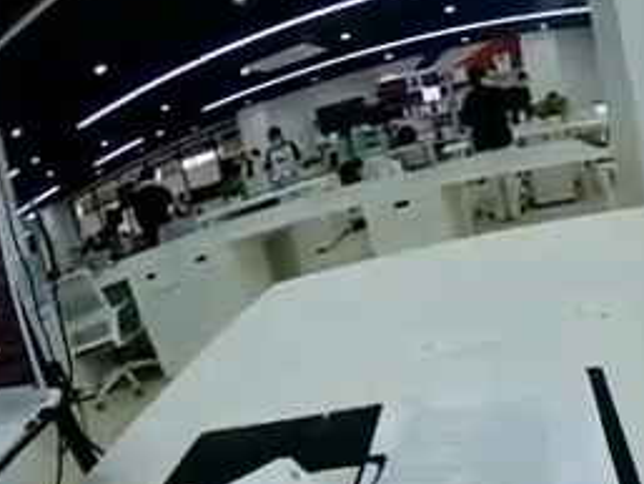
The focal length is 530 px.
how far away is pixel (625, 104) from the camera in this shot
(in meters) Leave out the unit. 2.50
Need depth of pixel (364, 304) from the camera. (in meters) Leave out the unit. 0.94
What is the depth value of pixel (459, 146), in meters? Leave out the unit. 4.68
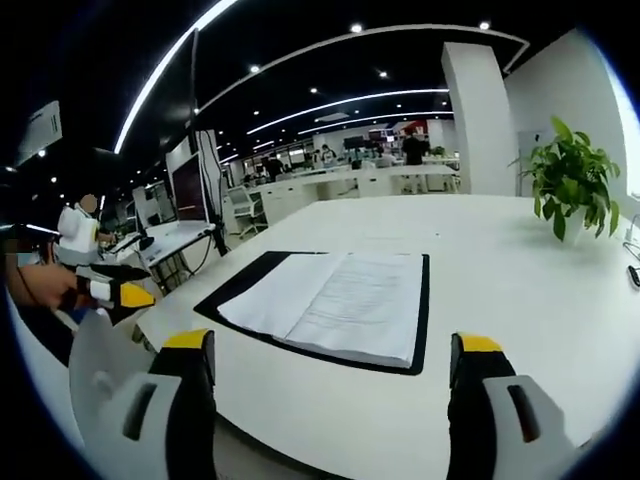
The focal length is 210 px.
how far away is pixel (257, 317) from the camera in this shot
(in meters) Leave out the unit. 0.36
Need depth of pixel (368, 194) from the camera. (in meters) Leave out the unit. 2.45
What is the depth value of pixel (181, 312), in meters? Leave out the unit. 0.41
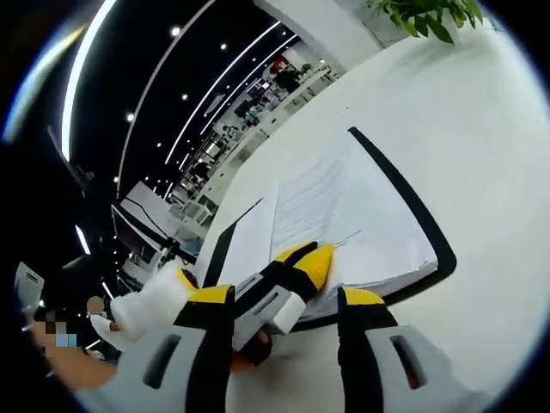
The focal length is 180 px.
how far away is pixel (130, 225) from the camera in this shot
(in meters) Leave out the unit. 0.43
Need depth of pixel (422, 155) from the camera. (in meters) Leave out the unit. 0.16
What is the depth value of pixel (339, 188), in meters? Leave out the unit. 0.23
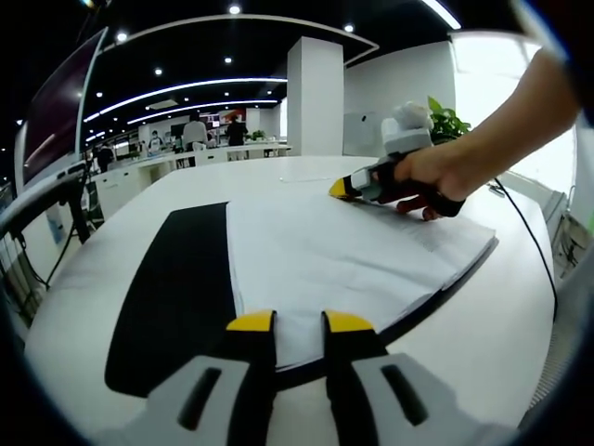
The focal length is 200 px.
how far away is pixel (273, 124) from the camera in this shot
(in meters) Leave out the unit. 6.17
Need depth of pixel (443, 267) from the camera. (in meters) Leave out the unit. 0.15
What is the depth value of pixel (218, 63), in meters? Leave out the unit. 2.98
